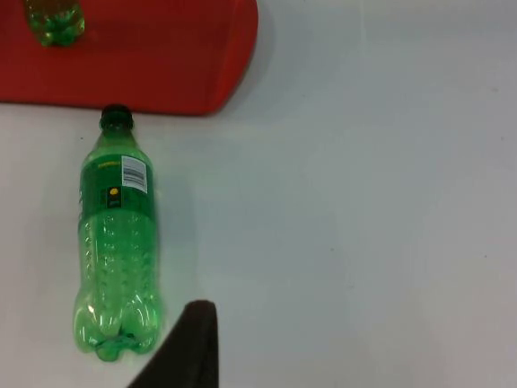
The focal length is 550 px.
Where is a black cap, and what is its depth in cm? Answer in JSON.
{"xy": [115, 114], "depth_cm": 51.7}
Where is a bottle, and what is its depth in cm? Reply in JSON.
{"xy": [118, 316], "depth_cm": 38.6}
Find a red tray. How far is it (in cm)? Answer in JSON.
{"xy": [165, 46], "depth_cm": 64.9}
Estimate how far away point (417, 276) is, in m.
0.447
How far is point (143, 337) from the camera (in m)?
0.393
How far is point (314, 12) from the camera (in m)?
0.698
